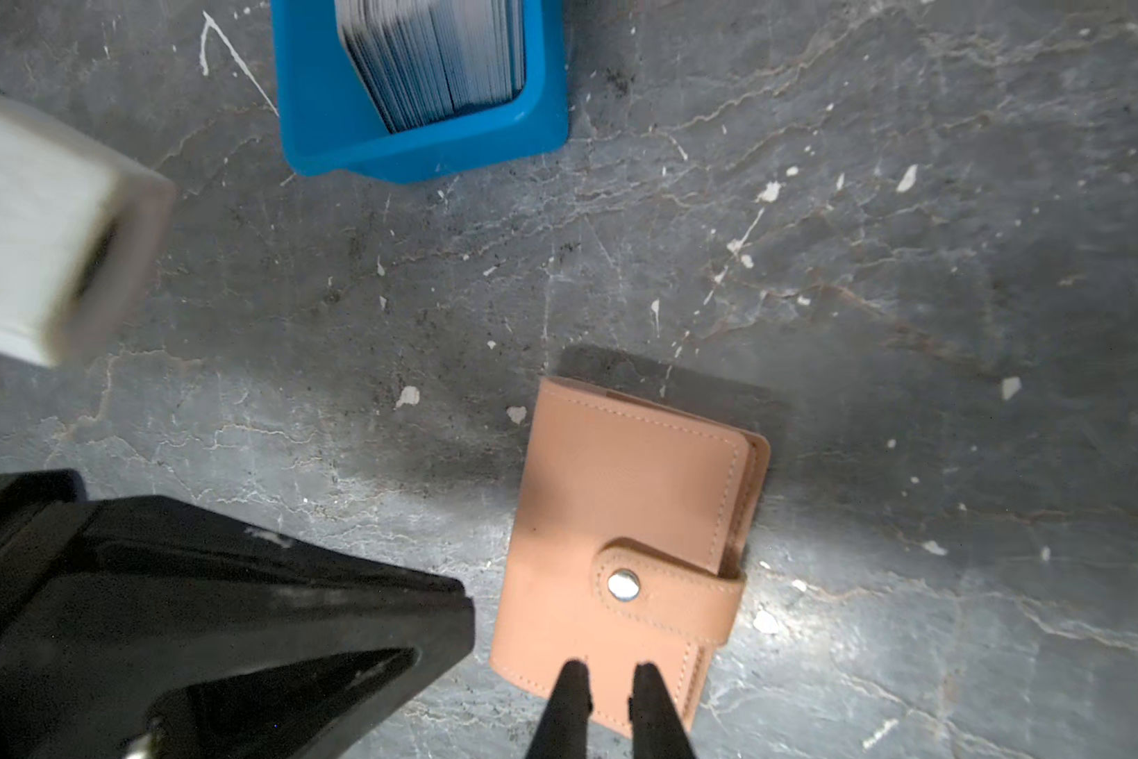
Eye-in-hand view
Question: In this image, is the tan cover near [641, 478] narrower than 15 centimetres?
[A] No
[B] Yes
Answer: B

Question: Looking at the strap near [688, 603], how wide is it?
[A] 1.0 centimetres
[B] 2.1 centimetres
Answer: B

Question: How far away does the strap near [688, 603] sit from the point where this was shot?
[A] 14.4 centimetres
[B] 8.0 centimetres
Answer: A

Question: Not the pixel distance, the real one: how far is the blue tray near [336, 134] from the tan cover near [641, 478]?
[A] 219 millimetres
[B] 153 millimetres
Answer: B

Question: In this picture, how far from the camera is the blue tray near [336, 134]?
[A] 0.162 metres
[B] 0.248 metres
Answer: A

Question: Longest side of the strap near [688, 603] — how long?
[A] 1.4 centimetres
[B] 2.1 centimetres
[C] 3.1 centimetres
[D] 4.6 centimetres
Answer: D

